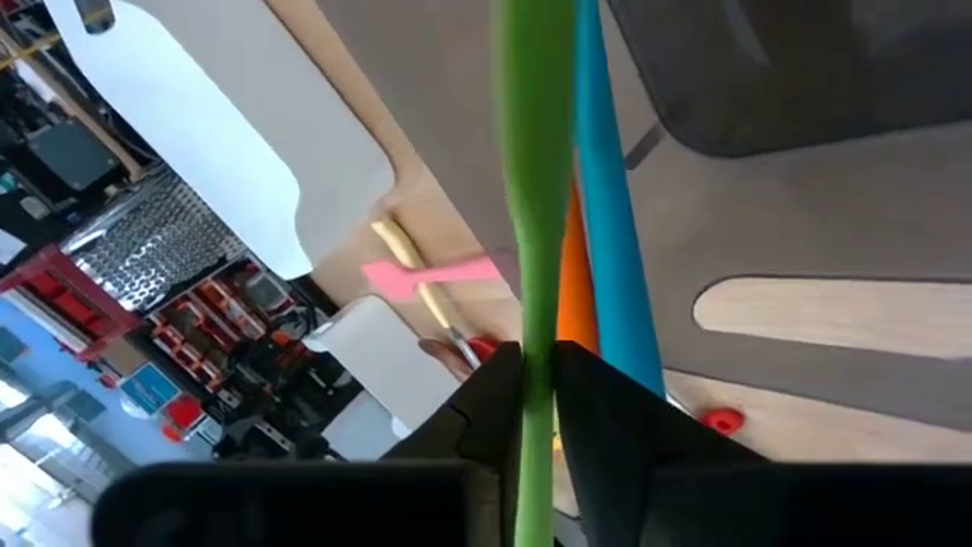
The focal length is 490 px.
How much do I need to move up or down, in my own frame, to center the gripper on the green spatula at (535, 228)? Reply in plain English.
Offset is 0.033 meters up.
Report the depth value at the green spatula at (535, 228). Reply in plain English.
0.086 meters or so.
